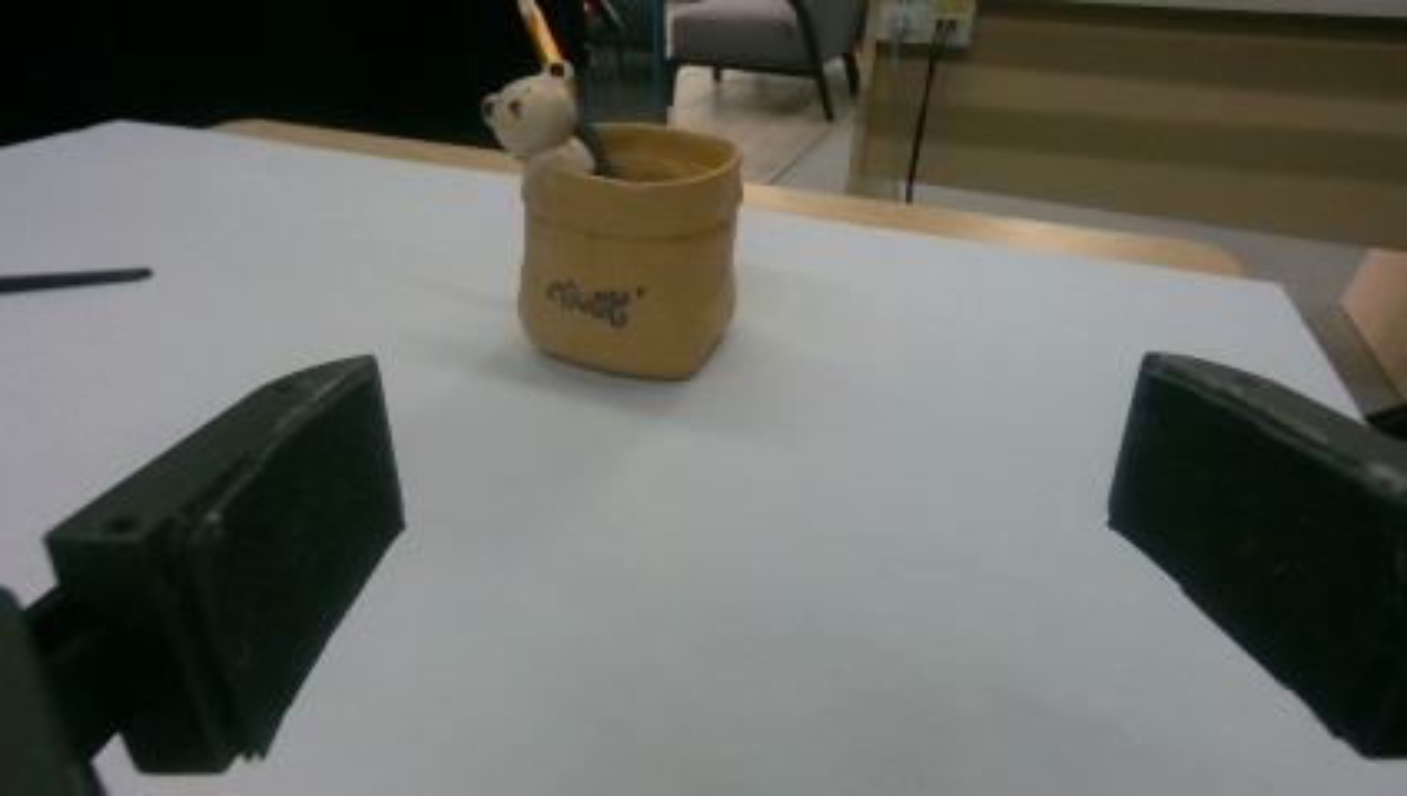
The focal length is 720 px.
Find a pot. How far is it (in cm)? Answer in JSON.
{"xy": [632, 250], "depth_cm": 24.1}
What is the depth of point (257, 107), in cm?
137.4
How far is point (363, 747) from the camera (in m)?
0.156
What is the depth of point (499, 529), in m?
0.210
